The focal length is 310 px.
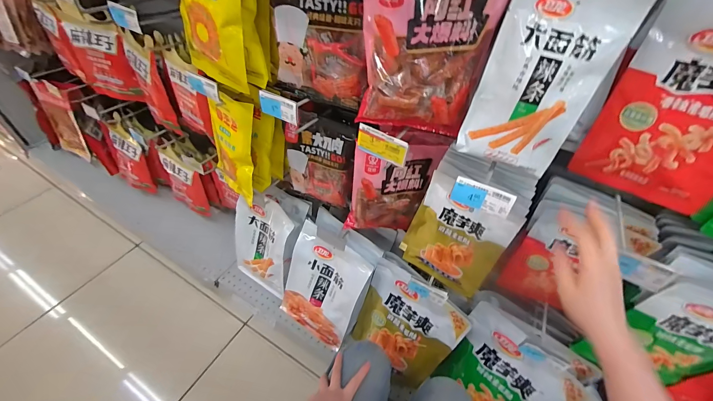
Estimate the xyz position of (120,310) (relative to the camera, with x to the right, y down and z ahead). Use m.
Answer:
(-1.101, 0.512, 1.431)

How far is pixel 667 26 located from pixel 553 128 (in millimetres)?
156

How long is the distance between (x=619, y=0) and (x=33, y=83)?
176.0 centimetres

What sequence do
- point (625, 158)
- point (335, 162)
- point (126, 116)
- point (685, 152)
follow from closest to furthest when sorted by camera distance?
point (685, 152) < point (625, 158) < point (335, 162) < point (126, 116)

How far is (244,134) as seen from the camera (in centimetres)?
68.8

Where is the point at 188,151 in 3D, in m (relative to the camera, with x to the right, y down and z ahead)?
(-0.608, -0.178, 1.110)

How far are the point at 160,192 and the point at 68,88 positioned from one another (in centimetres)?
45.5

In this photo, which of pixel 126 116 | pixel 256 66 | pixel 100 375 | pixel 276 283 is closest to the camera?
pixel 256 66

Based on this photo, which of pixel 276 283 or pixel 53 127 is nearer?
pixel 276 283

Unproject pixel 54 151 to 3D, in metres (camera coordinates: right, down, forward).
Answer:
(-1.357, -0.220, 1.382)

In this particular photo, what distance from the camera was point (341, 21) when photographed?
0.458m

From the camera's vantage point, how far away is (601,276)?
1.120 ft

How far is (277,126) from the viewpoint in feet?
2.436

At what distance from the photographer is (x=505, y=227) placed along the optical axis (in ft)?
1.724

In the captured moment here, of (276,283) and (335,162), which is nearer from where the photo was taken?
(335,162)

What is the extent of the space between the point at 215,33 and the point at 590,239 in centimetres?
64.0

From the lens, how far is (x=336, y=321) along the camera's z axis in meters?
0.858

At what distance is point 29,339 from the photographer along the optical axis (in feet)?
3.607

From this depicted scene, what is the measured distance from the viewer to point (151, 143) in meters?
1.088

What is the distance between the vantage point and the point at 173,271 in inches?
61.23

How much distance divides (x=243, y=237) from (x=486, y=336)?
2.416 ft

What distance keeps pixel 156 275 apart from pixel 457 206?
1.526 m

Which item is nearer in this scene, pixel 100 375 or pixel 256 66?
pixel 256 66
